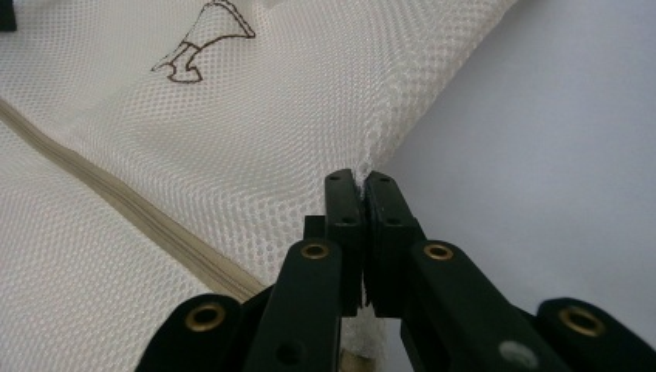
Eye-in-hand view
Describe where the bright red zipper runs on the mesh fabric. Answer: The zipper is tan rather than red, and it runs diagonally across the left side of the mesh.
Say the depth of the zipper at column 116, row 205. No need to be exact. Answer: About 18 cm
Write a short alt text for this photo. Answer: Black robot gripper at the edge of a white mesh item
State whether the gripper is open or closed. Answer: Closed or nearly closed
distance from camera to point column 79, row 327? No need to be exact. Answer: About 15 cm
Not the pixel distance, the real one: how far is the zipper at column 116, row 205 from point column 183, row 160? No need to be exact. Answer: About 4 cm
